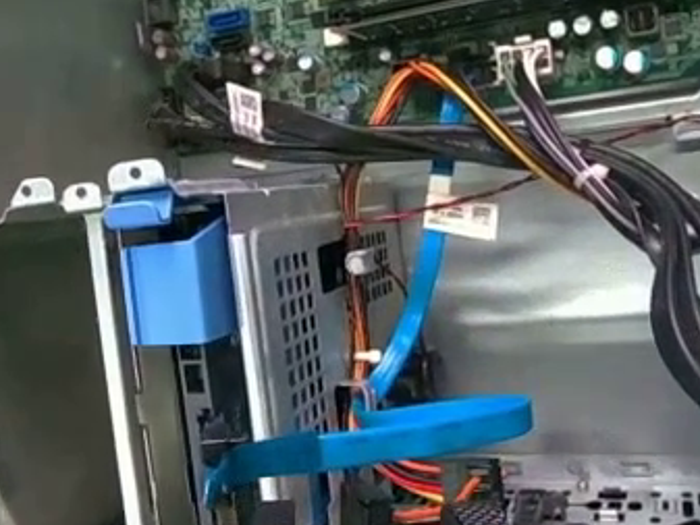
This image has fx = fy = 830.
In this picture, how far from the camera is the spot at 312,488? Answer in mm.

About 247 millimeters.

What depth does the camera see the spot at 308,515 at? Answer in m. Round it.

About 0.24 meters.

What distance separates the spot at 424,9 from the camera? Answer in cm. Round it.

About 29 centimeters.

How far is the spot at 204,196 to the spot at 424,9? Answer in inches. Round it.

About 5 inches.

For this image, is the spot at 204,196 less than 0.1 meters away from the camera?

Nope.

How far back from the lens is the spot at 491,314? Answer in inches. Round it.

About 14 inches.

